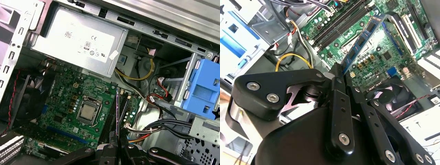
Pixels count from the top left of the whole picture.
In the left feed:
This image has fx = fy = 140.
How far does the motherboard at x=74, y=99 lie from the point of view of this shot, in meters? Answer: That's 0.350 m.
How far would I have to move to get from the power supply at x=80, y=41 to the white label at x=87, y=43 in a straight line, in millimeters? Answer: roughly 12 mm
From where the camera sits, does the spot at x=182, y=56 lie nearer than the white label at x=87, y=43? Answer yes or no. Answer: no
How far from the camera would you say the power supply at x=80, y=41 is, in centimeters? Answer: It's roughly 21.0 cm from the lens.
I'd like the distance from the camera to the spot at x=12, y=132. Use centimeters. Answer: 27.8 cm.
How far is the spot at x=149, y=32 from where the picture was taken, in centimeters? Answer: Its depth is about 20.1 cm.
